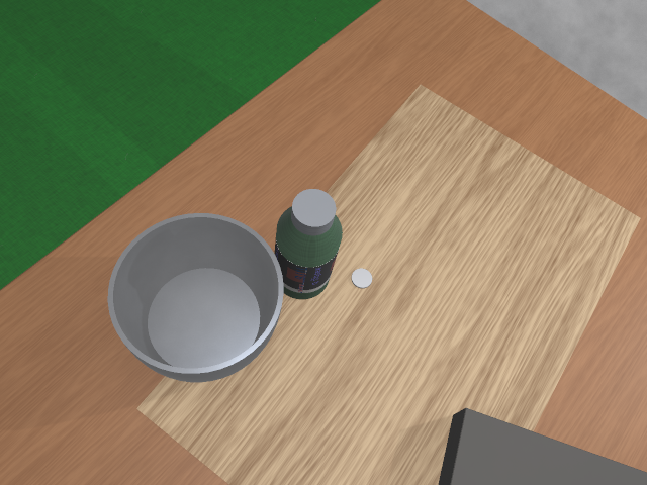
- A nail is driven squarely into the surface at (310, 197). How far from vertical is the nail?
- 0°.
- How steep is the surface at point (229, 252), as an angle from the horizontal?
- 76°.
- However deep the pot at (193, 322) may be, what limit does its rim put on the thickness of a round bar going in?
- 113 millimetres.
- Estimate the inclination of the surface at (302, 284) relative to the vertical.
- 0°.
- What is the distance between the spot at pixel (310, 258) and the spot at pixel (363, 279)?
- 95 millimetres.
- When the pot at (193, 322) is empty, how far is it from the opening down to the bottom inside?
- 65 millimetres.
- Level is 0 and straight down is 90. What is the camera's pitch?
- 63°.
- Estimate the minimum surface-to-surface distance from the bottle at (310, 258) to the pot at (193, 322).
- 5 millimetres.
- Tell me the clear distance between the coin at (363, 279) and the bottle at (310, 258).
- 19 millimetres.
